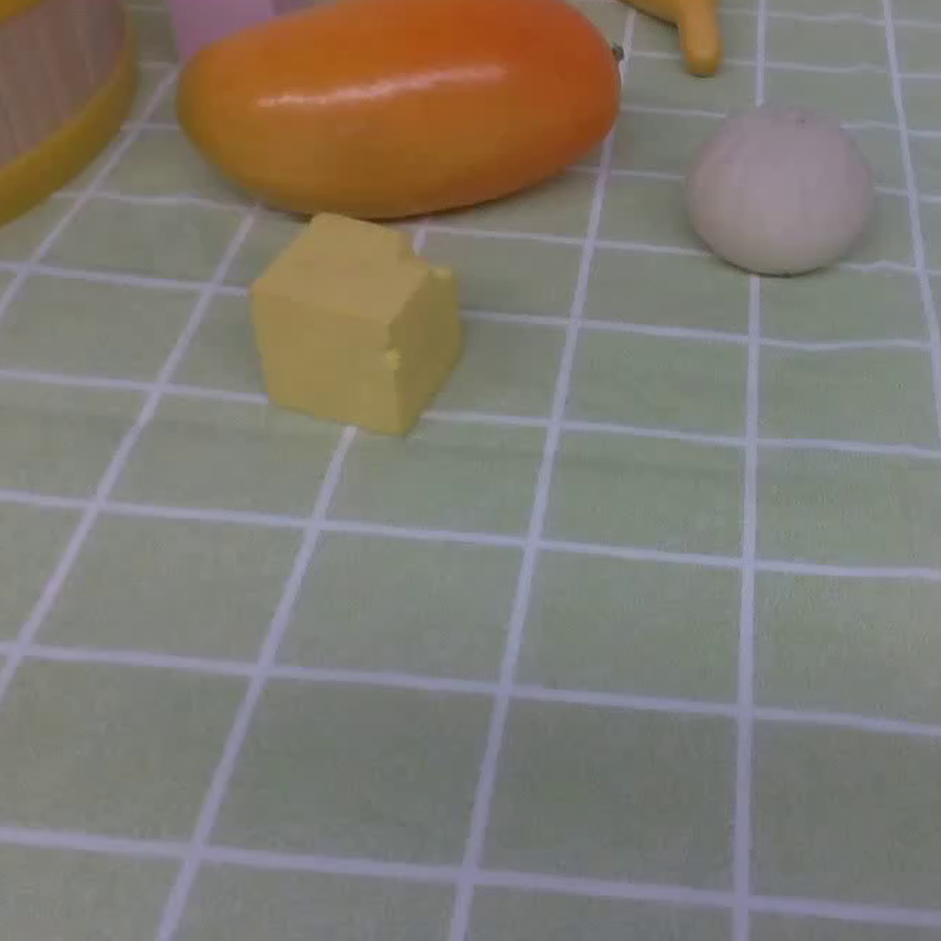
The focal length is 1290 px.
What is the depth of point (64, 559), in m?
0.276
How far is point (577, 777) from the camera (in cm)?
24.4
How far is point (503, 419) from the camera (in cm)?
31.5
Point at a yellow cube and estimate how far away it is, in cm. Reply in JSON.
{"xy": [357, 314], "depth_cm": 28.8}
